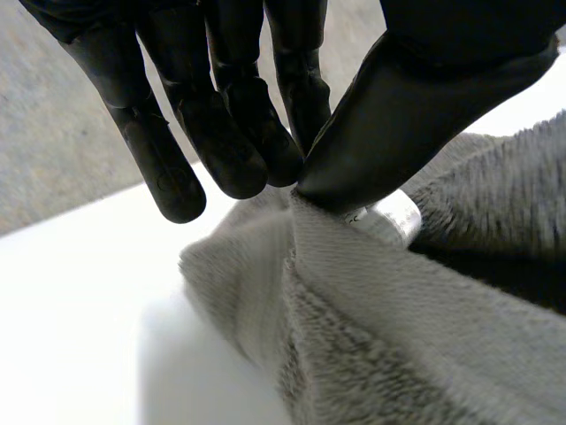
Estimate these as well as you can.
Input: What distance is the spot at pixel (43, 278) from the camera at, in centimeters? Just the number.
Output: 31.5
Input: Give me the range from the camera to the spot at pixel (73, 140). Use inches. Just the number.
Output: 19.9
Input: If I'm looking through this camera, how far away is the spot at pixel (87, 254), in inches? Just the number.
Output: 13.5
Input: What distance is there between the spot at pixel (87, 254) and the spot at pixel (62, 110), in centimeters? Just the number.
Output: 26.9
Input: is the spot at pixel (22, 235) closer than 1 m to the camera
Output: yes
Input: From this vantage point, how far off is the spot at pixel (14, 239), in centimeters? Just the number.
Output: 46.6
